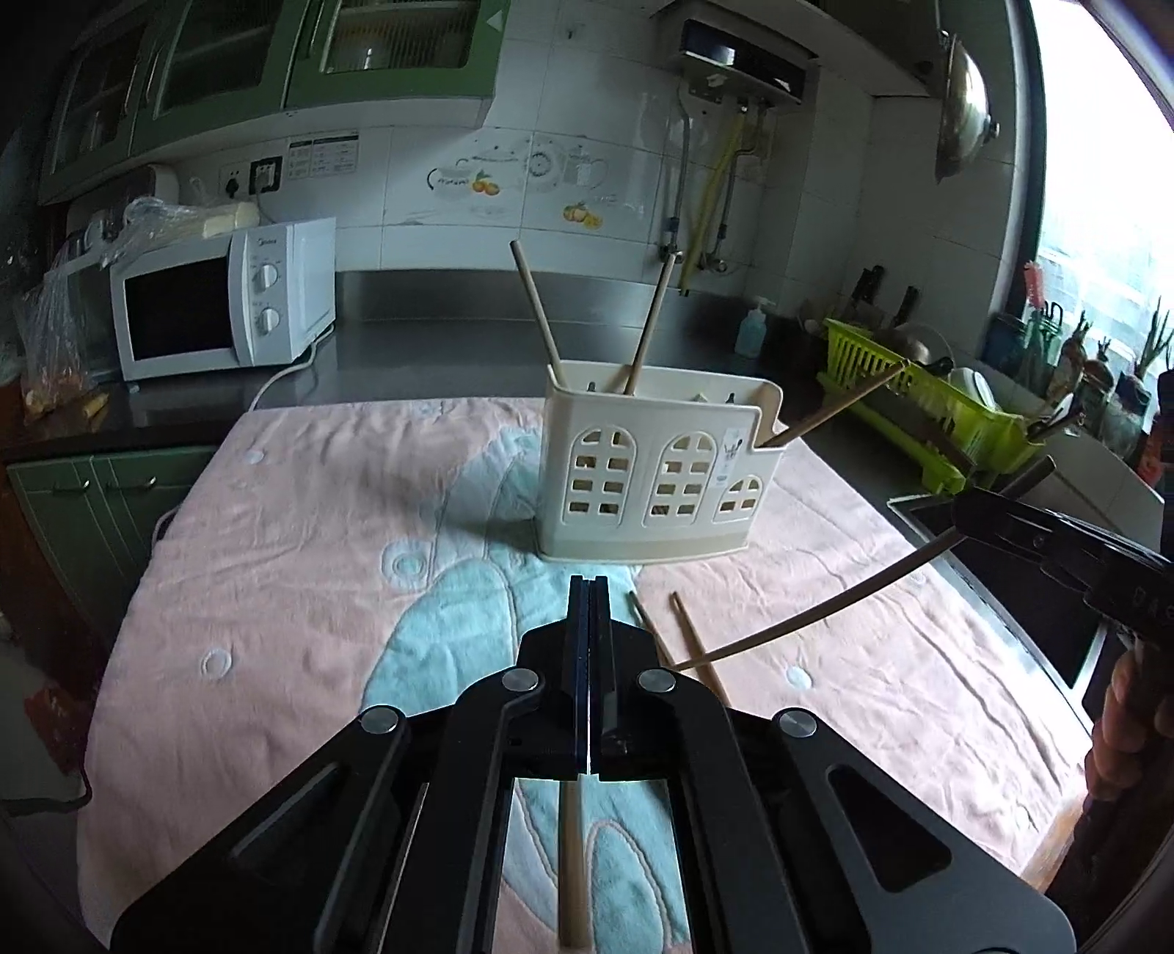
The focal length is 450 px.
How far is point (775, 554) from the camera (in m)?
0.394
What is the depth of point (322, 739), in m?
0.189
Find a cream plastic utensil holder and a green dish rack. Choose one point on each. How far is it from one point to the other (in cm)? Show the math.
Cream plastic utensil holder: pixel (658, 475), depth: about 32.1 cm
Green dish rack: pixel (960, 412), depth: about 54.4 cm
Difference in the image plane: about 55.3 cm
Depth difference = 54.4 - 32.1 = 22.3 cm
Total distance = sqrt(difference in the image plane^2 + depth difference^2) = sqrt(55.3^2 + 22.3^2) = 59.6 cm
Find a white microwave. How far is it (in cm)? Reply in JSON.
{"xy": [246, 296], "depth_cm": 53.4}
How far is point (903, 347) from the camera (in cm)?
71.8
